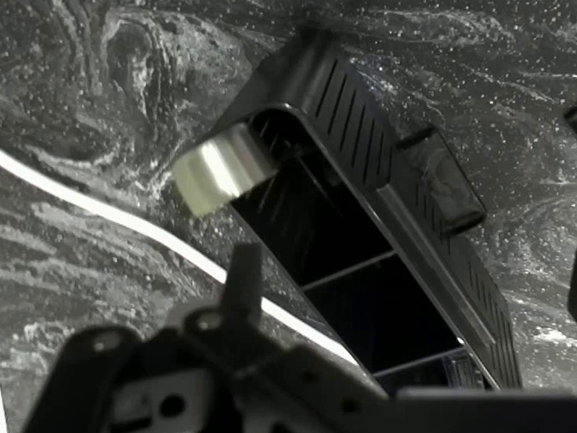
**Question:** Find the real distance, not the image one, between point (x=269, y=166) and the narrow black holder @ (x=482, y=285). I need it in m.
**Answer:** 0.195 m

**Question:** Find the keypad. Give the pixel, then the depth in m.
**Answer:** I don't see any keypad in this image.

